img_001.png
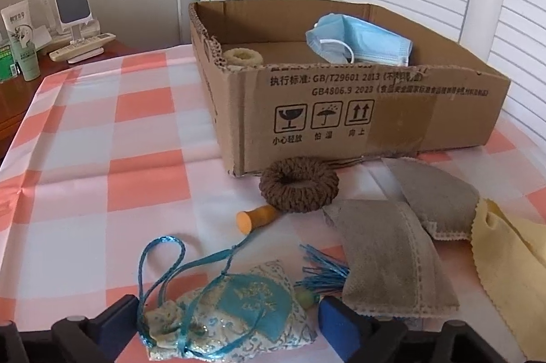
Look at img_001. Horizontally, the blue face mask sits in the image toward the right.
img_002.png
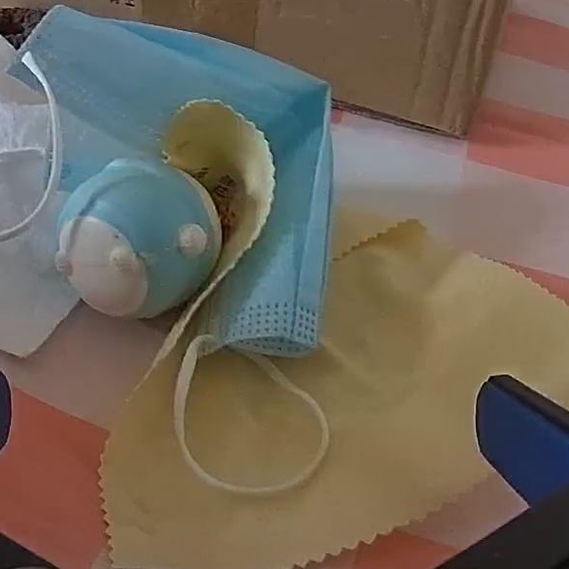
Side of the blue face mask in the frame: left.
